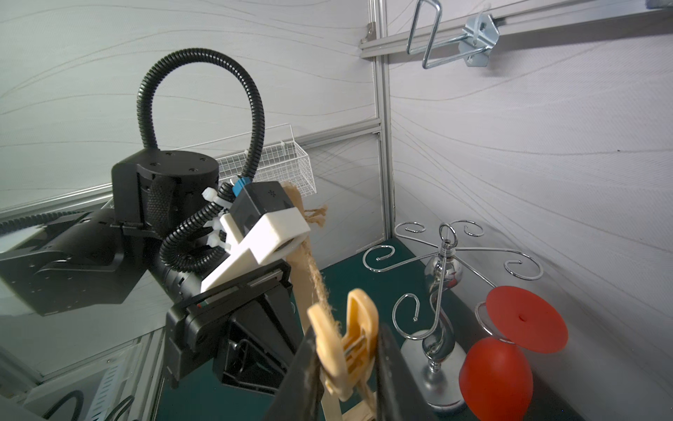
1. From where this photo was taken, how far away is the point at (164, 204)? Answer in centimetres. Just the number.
18.1
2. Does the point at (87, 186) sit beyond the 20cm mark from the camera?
yes
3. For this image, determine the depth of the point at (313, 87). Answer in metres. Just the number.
0.587
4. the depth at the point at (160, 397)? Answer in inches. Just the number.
20.7
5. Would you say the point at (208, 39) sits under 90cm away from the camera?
yes
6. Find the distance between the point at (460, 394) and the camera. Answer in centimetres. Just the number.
45.0
